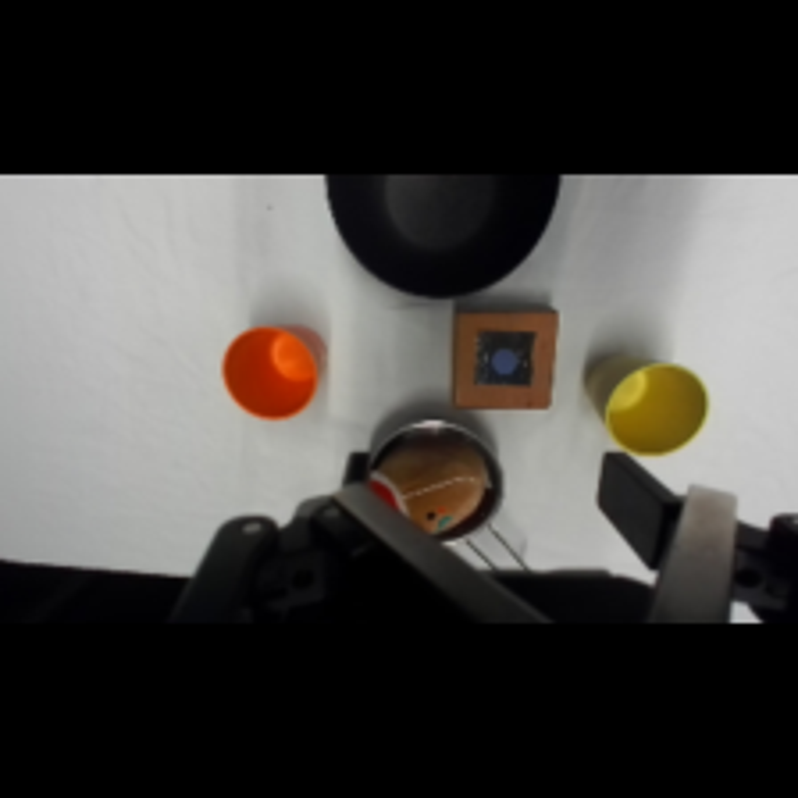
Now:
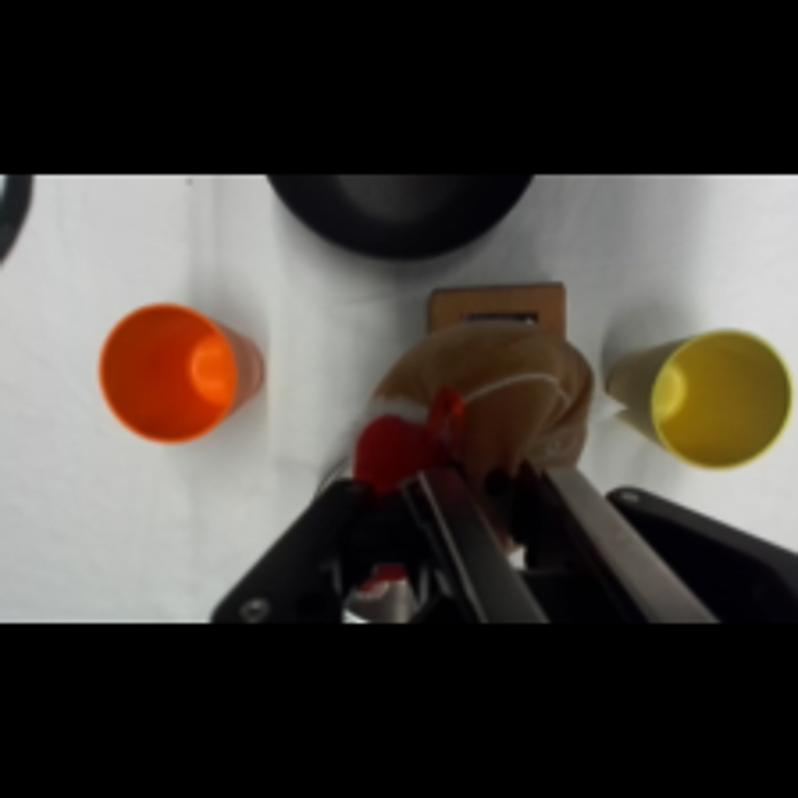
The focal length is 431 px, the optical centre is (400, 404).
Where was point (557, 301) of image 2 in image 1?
[551, 325]
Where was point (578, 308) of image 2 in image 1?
[572, 319]
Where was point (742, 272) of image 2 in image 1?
[707, 295]
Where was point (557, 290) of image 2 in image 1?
[552, 316]
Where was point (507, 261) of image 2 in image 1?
[519, 280]
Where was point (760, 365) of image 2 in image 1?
[693, 383]
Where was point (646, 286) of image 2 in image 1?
[628, 304]
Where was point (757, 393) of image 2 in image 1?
[689, 401]
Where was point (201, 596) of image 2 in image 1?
[281, 511]
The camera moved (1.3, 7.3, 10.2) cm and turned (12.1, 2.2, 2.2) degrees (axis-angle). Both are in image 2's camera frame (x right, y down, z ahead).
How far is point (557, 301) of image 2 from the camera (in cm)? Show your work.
In image 1: (551, 325)
Lens distortion: small
Corrected for the turn = (551, 325) rotated by (-12.1, -2.2, -2.2) degrees = (529, 412)
Disparity in y = 412 - 301 = 111 px
Pixels from centre = 412 - 404 = 8 px
Depth = (focal length × move down - pixels from centre × move ahead) / disparity = (431 × 7.3 - 8 × 10.2) / 111 = (3146.3 - 81.6) / 111 = 3064.7 / 111 = 27.6 cm
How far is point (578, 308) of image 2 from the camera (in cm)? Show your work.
In image 1: (572, 319)
Lens distortion: small
Corrected for the turn = (572, 319) rotated by (-12.1, -2.2, -2.2) degrees = (548, 406)
Disparity in y = 406 - 308 = 98 px
Pixels from centre = 406 - 404 = 2 px
Depth = (focal length × move down - pixels from centre × move ahead) / disparity = (431 × 7.3 - 2 × 10.2) / 98 = (3146.3 - 20.4) / 98 = 3125.9 / 98 = 31.9 cm
